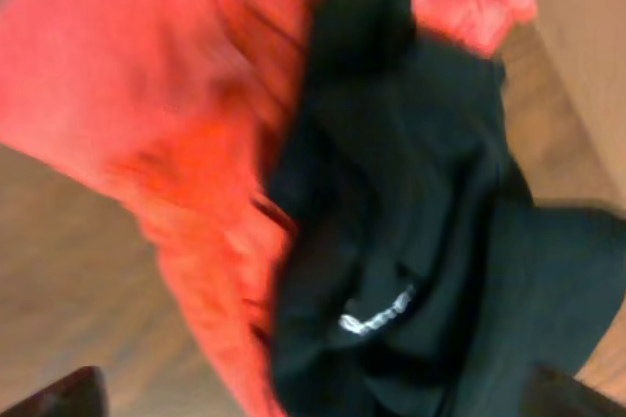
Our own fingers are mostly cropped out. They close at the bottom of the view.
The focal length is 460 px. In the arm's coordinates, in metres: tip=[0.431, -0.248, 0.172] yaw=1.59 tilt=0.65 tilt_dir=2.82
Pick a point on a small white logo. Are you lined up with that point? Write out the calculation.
Small white logo: pixel (350, 323)
Where the gripper would land if lowered straight down: (235, 347)
Error right in the picture ≈ 0.042 m
Error up in the picture ≈ 0.014 m
Picture right, in the arm's axes = (cos(yaw), sin(yaw)) = (cos(1.59), sin(1.59)) = (-0.019, 1.000)
Picture up, in the arm's axes = (-sin(yaw), cos(yaw)) = (-1.000, -0.019)
Move = error right * picture right + error up * picture up = 0.042 * (-0.019, 1.000) + 0.014 * (-1.000, -0.019) = (-0.015, 0.042) m
New position = tip + move = (0.431, -0.248) + (-0.015, 0.042) = (0.416, -0.206) m
Distance to move = sqrt((-0.015)^2 + 0.042^2) = 0.045 m
Lined up (within 0.02 m)? 0.045 >= 0.02, so no
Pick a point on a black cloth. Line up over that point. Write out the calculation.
Black cloth: pixel (450, 285)
Where the gripper would land if lowered straight down: (235, 347)
Error right in the picture ≈ 0.087 m
Error up in the picture ≈ 0.031 m
Picture right, in the arm's axes = (cos(yaw), sin(yaw)) = (cos(1.59), sin(1.59)) = (-0.019, 1.000)
Picture up, in the arm's axes = (-sin(yaw), cos(yaw)) = (-1.000, -0.019)
Move = error right * picture right + error up * picture up = 0.087 * (-0.019, 1.000) + 0.031 * (-1.000, -0.019) = (-0.033, 0.086) m
New position = tip + move = (0.431, -0.248) + (-0.033, 0.086) = (0.398, -0.162) m
Distance to move = sqrt((-0.033)^2 + 0.086^2) = 0.092 m
Lined up already (within 0.02 m)? 0.092 >= 0.02, so no
